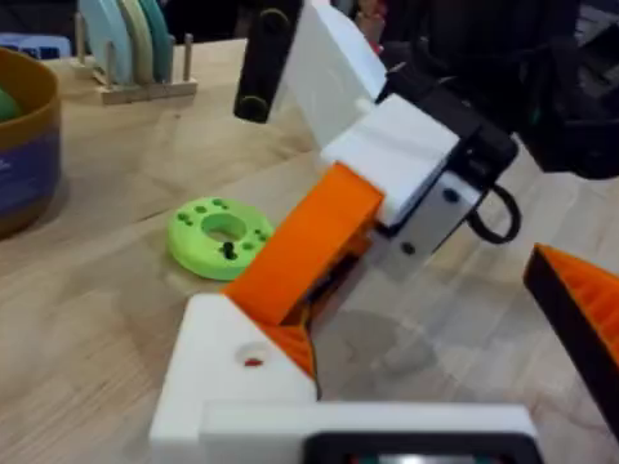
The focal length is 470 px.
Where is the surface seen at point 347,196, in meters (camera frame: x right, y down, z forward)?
(0.012, -0.011, 0.147)

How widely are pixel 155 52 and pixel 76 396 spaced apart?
15.93 inches

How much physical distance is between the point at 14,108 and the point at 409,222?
310 millimetres

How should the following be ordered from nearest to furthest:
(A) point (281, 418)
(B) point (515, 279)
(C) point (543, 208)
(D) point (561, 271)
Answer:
(A) point (281, 418) → (D) point (561, 271) → (B) point (515, 279) → (C) point (543, 208)

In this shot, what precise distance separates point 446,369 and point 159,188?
0.301 meters

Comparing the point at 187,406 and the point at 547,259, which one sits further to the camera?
the point at 547,259

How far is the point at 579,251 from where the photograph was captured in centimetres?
55.3

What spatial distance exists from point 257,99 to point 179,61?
0.422 meters

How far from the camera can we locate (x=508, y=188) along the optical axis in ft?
2.090

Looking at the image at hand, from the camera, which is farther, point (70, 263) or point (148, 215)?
point (148, 215)

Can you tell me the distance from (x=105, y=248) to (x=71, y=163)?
123 millimetres

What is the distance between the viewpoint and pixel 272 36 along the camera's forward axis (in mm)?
285

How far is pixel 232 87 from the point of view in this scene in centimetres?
66.4

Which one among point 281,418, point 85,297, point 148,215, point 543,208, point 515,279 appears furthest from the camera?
point 543,208

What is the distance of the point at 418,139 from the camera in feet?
0.565

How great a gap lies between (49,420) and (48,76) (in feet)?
0.819

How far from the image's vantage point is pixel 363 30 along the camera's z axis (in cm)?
93.7

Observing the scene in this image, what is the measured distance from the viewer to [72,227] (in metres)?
0.379

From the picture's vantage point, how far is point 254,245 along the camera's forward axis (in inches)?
15.22

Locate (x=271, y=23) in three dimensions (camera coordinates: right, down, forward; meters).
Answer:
(-0.022, -0.123, 0.279)

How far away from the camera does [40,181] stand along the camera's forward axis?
1.127 feet

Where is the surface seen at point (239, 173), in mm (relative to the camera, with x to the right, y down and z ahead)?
(-74, -62, 499)
